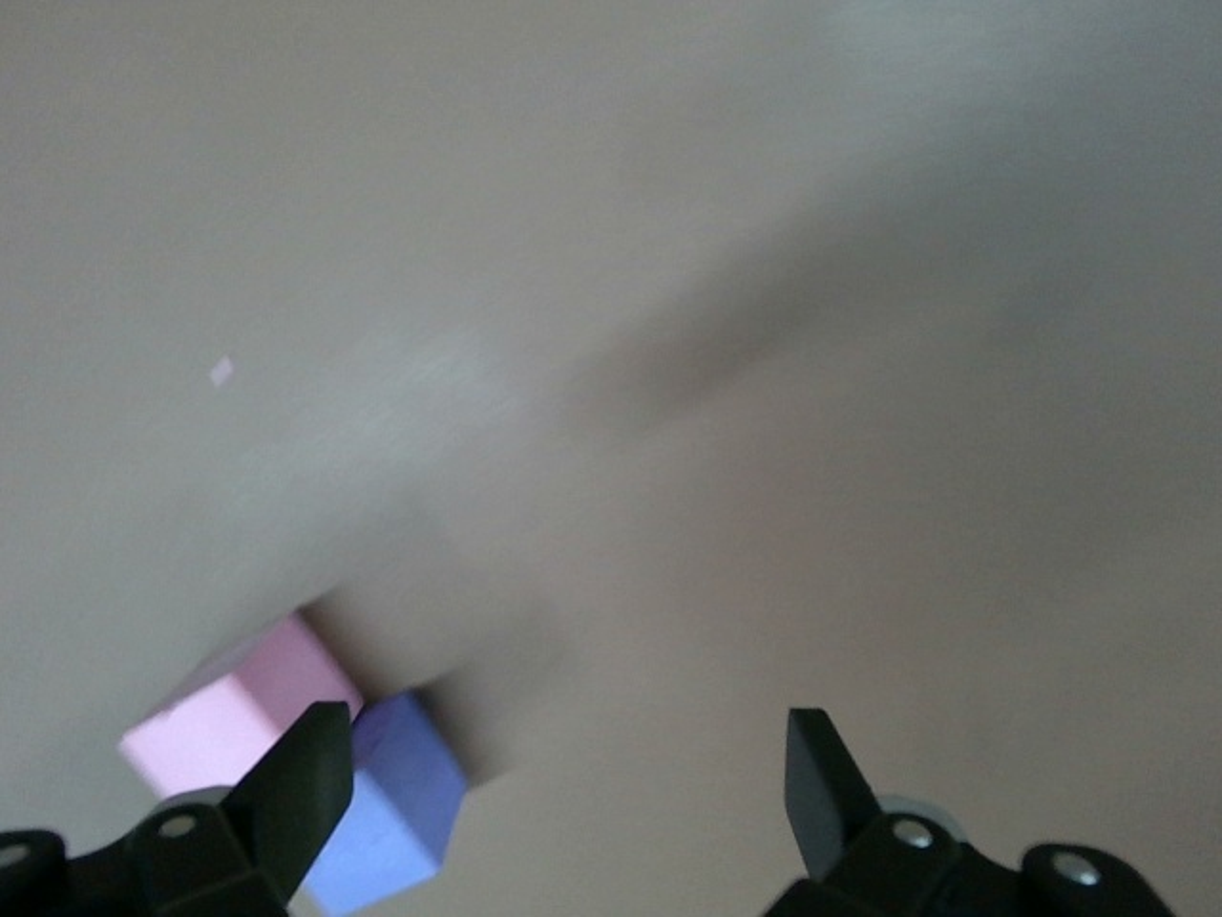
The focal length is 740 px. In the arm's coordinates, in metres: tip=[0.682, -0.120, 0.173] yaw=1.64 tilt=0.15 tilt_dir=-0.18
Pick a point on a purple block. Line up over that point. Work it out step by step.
Purple block: at (390, 810)
Going straight down, the gripper lands at: (609, 511)
Error right in the picture: about -0.092 m
Error up in the picture: about -0.116 m
Picture right, in the arm's axes = (cos(yaw), sin(yaw)) = (cos(1.64), sin(1.64)) = (-0.069, 0.998)
Picture up, in the arm's axes = (-sin(yaw), cos(yaw)) = (-0.998, -0.069)
Move = error right * picture right + error up * picture up = -0.092 * (-0.069, 0.998) + (-0.116) * (-0.998, -0.069) = (0.122, -0.084) m
Target = tip + move = (0.682, -0.120) + (0.122, -0.084) = (0.804, -0.204) m
Distance to move = sqrt(0.122^2 + (-0.084)^2) = 0.148 m
Lined up to begin with (within 0.02 m)? 0.148 >= 0.02, so no
